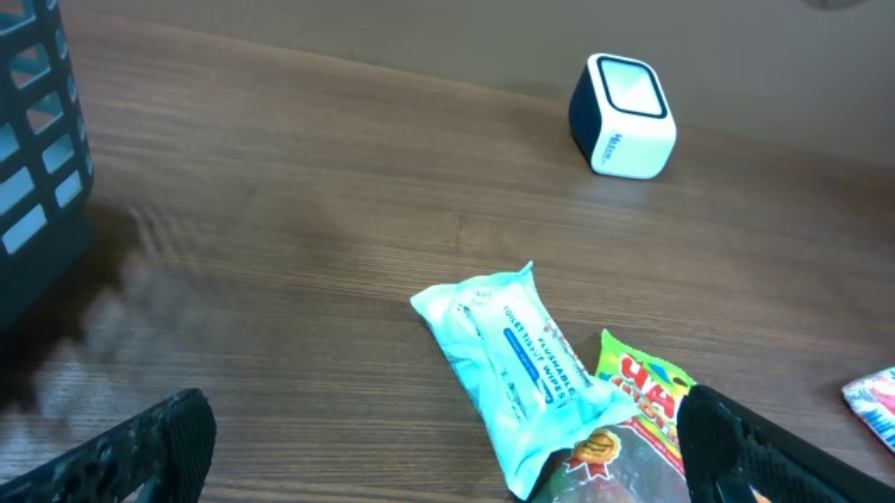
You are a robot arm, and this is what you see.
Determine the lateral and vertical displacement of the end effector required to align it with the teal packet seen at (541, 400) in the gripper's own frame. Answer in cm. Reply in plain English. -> To line the gripper up with the teal packet seen at (541, 400) in its own frame, it should move 4.6 cm to the right and 9.0 cm down.
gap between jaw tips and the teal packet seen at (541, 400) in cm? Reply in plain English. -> Looks like 14.0 cm.
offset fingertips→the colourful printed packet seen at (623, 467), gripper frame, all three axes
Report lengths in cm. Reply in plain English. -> 8.4 cm to the right, 11.6 cm down and 7.9 cm forward, relative to the hand.
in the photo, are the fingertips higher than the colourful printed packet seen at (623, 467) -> Yes.
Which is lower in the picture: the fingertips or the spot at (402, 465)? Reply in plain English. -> In the picture, the spot at (402, 465) appears lower than the fingertips.
